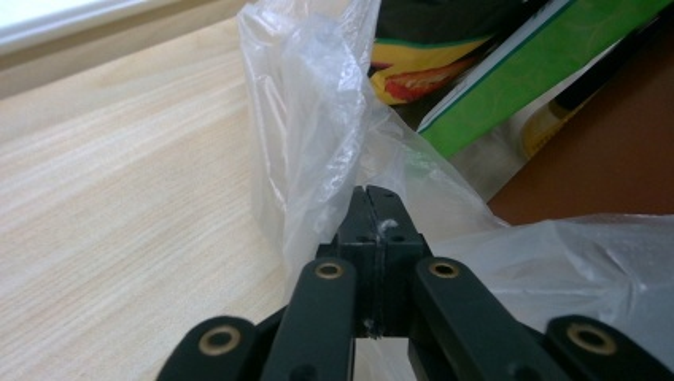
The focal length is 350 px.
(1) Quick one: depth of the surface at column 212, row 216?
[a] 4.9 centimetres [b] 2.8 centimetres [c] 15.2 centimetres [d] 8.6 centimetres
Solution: c
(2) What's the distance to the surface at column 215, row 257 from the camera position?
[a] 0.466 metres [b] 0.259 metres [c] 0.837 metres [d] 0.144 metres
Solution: d
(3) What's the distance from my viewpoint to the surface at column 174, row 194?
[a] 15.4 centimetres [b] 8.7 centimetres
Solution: a
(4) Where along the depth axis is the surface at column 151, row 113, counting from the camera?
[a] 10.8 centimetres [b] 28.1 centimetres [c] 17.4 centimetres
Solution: c
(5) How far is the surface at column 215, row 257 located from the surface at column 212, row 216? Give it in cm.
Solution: 1.9 centimetres
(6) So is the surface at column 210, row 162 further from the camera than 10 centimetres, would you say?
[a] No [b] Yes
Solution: b
